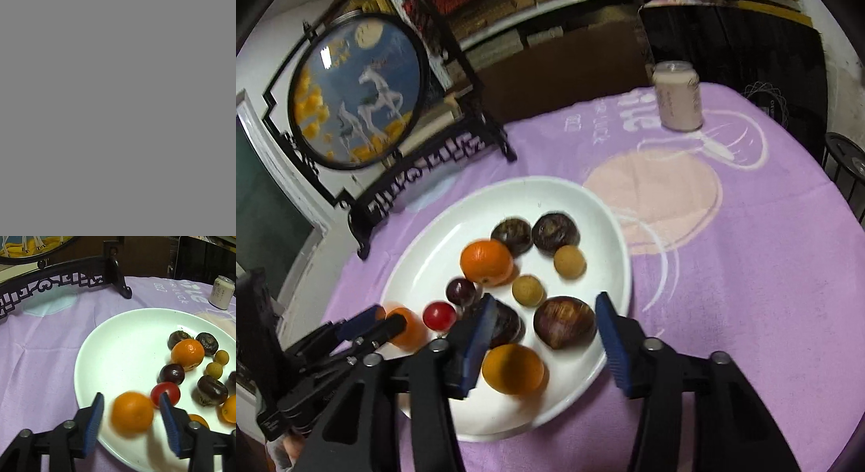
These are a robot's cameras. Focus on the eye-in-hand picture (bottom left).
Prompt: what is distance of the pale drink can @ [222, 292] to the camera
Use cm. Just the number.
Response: 32.0

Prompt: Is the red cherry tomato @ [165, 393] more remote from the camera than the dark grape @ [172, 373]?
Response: nope

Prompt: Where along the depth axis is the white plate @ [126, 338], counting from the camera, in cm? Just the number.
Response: 22.8

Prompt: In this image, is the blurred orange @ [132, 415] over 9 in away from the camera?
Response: nope

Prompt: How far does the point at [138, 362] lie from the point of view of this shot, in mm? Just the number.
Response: 205

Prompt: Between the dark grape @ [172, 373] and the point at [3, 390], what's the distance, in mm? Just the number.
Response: 229

